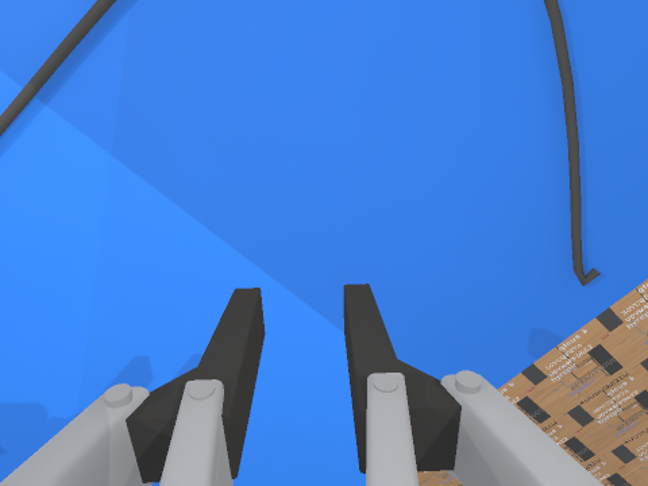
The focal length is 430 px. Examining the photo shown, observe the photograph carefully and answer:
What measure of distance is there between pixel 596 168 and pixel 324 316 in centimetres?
15.4

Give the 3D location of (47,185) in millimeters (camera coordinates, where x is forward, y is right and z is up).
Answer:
(200, -129, 27)

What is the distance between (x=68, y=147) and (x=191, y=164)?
0.055 m

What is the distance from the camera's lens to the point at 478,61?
183 mm

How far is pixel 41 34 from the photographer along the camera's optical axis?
0.174 meters

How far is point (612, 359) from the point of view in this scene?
1.218m

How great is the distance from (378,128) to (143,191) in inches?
4.49

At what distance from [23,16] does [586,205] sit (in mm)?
265

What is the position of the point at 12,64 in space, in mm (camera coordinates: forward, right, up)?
(179, -130, 75)

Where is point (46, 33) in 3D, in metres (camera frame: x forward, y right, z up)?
(0.174, -0.113, 0.086)

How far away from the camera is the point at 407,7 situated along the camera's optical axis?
0.570 feet

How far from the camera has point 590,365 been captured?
122.4cm

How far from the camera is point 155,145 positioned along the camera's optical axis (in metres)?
0.194

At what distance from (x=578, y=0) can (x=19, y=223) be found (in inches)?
10.63

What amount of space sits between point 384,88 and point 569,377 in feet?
4.404

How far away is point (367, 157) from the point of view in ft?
0.651

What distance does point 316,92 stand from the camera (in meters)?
0.186

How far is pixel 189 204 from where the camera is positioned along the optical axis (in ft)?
0.674
